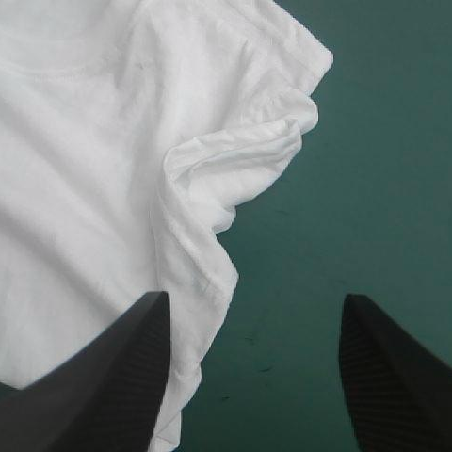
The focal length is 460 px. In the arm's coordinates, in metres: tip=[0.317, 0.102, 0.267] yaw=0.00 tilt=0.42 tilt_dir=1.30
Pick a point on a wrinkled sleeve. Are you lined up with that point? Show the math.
Wrinkled sleeve: pixel (244, 152)
Going straight down, the gripper lands at: (222, 269)
Gap right in the picture ≈ 0.011 m
Gap up in the picture ≈ 0.068 m
Picture right, in the arm's axes = (cos(yaw), sin(yaw)) = (cos(0.00), sin(0.00)) = (1.000, 0.000)
Picture up, in the arm's axes = (-sin(yaw), cos(yaw)) = (0.000, 1.000)
Move = gap right × picture right + gap up × picture up = 0.011 × (1.000, 0.000) + 0.068 × (0.000, 1.000) = (0.011, 0.068) m
Target = tip + move = (0.317, 0.102) + (0.011, 0.068) = (0.328, 0.170) m
Distance to move = √(0.011² + 0.068²) = 0.069 m
Lined up (within 0.02 m)? 0.069 ≥ 0.02, so no
